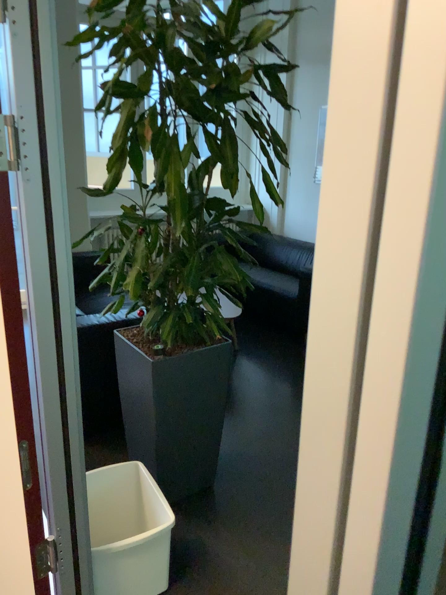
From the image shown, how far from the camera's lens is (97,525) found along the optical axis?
189cm

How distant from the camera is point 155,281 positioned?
80.9 inches

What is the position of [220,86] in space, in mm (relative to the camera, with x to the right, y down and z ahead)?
(-5, -756, 1818)

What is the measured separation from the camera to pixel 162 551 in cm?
174

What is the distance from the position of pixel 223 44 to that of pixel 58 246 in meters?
1.05

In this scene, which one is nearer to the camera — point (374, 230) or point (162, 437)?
point (374, 230)

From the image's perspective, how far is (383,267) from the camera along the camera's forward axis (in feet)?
1.07

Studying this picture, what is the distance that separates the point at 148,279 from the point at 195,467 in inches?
35.5

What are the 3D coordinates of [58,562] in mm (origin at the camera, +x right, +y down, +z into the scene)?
(-482, 797, 1447)

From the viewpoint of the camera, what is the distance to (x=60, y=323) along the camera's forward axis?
125 centimetres

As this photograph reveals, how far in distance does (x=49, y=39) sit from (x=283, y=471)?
2067 mm

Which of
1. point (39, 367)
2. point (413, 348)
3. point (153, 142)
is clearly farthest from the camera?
point (153, 142)

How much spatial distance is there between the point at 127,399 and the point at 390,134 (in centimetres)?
210

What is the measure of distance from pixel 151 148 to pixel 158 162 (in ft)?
0.17

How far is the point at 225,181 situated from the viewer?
185 centimetres

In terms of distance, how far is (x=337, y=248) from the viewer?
0.37m

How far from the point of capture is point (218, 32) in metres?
1.77

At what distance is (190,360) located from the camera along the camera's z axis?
79.9 inches

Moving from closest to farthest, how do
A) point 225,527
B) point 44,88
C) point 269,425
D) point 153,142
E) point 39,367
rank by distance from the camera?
point 44,88 → point 39,367 → point 153,142 → point 225,527 → point 269,425

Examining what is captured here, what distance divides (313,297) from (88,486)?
1970 millimetres

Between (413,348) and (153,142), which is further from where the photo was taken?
(153,142)

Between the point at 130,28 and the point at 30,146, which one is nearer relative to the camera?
the point at 30,146

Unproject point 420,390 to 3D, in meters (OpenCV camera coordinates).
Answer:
(0.14, 0.07, 0.34)
